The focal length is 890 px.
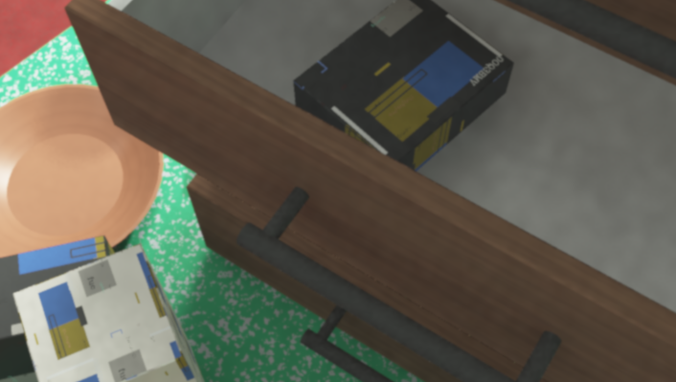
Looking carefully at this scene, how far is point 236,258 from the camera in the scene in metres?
0.64

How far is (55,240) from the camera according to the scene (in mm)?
670

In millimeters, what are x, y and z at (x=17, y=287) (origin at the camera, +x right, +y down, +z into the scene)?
(-203, 61, 560)

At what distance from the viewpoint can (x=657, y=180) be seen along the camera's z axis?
44.6 cm

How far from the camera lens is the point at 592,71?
1.566 feet

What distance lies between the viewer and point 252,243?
0.38m

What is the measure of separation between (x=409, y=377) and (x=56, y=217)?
296 mm

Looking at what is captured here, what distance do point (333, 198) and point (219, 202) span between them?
0.21 metres

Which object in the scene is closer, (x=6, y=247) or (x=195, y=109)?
(x=195, y=109)

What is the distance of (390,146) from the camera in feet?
1.39

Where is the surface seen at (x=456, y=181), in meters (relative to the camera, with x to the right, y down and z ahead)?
(0.059, -0.005, 0.446)

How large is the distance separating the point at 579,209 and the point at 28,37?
1.74 metres

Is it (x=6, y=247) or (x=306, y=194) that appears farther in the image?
(x=6, y=247)

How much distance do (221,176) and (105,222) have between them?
27.3cm

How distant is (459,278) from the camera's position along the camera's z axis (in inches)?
14.42

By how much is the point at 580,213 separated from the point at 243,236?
17.1cm

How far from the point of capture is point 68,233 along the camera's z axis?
67.6 centimetres

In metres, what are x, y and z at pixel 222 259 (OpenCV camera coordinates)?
(-0.087, 0.052, 0.669)

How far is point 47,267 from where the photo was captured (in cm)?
56.6

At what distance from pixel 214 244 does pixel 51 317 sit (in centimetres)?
19.5
